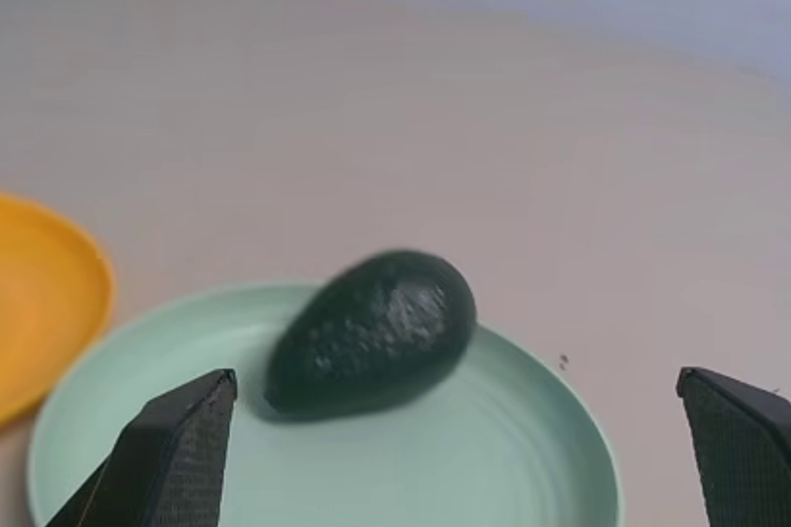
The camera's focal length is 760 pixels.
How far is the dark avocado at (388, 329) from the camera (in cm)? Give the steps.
True span ~ 8.2 cm
Endpoints: (265, 398), (467, 286)
Apparent span = sqrt((467 - 265)**2 + (398 - 286)**2) = 231 px
Depth = focal length * true span / apparent span = 760 * 8.2 / 231 = 27.0 cm
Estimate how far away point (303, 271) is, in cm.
36.2
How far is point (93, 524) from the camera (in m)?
0.09
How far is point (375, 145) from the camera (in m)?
0.49
